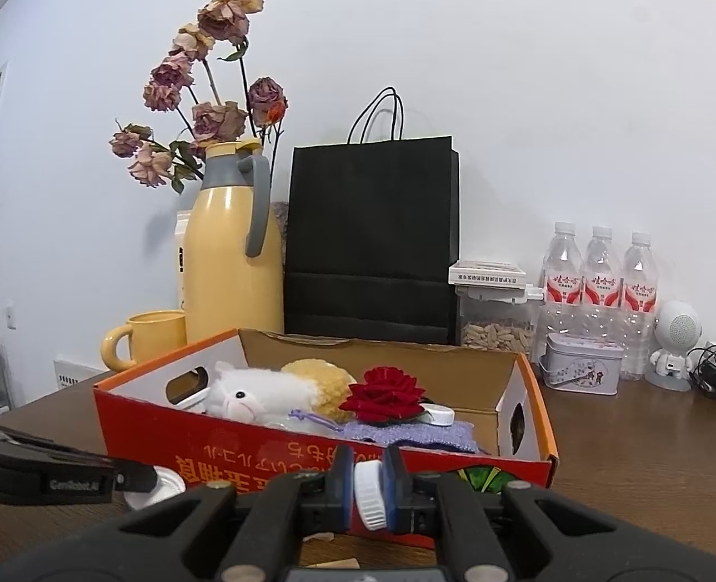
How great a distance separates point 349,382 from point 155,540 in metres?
0.274

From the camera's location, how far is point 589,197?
0.576m

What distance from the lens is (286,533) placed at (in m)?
0.064

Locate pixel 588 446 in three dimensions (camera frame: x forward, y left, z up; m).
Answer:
(0.330, -0.222, -0.141)

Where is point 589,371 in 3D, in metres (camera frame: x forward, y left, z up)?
(0.472, -0.302, -0.095)

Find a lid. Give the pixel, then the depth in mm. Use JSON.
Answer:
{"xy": [158, 487], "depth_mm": 179}

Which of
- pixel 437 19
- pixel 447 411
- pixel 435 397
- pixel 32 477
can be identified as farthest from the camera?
pixel 437 19

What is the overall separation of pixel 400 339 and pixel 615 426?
0.313 meters

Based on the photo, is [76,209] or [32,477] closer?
[32,477]

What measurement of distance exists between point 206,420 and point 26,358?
150.9 centimetres

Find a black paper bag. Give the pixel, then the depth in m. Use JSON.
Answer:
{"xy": [371, 245], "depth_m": 0.590}

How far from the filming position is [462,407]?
0.417 m

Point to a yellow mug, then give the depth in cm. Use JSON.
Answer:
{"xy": [155, 334], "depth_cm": 52.2}

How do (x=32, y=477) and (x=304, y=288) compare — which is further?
(x=304, y=288)

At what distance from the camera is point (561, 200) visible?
23.32 inches

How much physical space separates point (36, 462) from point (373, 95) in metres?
0.713

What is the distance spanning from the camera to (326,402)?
303 millimetres

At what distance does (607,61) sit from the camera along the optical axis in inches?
20.91

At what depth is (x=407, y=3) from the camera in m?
0.633

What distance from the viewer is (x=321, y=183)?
614 millimetres

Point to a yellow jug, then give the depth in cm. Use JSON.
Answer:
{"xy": [227, 262], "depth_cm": 50.0}
